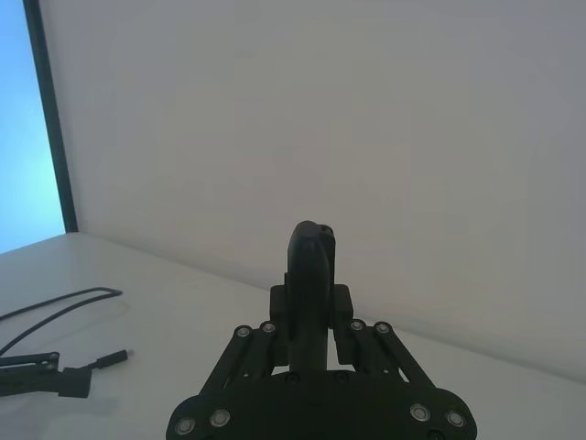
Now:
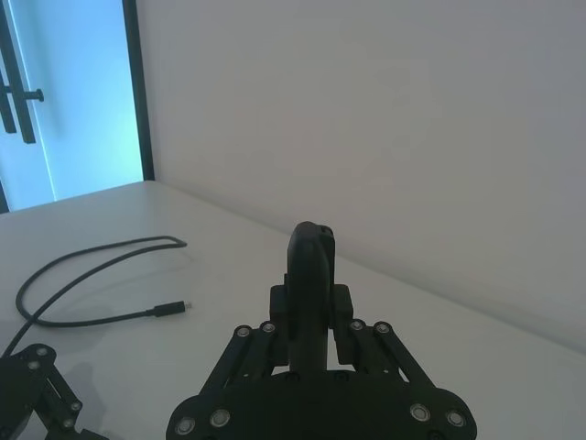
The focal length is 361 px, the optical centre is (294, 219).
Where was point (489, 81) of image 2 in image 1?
[371, 136]
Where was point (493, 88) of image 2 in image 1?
[375, 141]
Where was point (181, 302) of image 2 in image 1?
[123, 351]
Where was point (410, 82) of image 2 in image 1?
[312, 137]
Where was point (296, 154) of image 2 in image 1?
[220, 199]
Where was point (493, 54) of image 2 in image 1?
[371, 116]
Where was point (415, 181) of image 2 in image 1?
[324, 217]
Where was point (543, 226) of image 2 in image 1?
[424, 247]
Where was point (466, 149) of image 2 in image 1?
[361, 189]
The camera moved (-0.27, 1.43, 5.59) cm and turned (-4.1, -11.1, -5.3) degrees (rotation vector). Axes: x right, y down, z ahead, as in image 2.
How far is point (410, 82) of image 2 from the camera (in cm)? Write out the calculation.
Same point in image 1: (312, 137)
Lens distortion: small
Corrected for the turn = (312, 137) rotated by (4.1, 11.1, 5.3) degrees = (394, 112)
Parallax in y = 112 - 82 = 30 px
Pixels from centre = 112 - 219 = -107 px
Depth = (focal length · move down - pixels from centre · move ahead) / parallax = (361 · 1.43 - (-107) · 5.59) / 30 = (516.23 - (-598.13)) / 30 = 1114.36 / 30 = 37.1 cm
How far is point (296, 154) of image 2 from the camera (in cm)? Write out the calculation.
Same point in image 1: (220, 199)
Lens distortion: small
Corrected for the turn = (220, 199) rotated by (4.1, 11.1, 5.3) degrees = (294, 170)
Parallax in y = 170 - 154 = 16 px
Pixels from centre = 170 - 219 = -49 px
Depth = (focal length · move down - pixels from centre · move ahead) / parallax = (361 · 1.43 - (-49) · 5.59) / 16 = (516.23 - (-273.91)) / 16 = 790.14 / 16 = 49.4 cm
